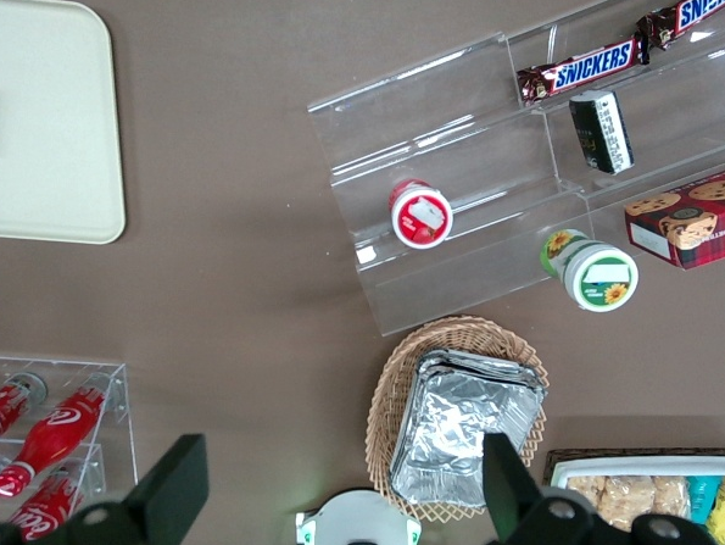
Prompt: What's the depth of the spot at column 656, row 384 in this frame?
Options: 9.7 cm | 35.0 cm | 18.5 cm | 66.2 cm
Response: 66.2 cm

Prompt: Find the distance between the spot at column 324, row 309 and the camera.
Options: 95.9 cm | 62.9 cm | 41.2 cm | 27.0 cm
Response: 62.9 cm

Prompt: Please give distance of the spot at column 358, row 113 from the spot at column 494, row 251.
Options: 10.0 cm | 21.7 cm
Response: 21.7 cm

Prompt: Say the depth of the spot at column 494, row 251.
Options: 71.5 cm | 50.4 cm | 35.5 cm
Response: 50.4 cm

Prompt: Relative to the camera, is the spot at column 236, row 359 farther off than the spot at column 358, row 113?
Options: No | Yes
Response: Yes

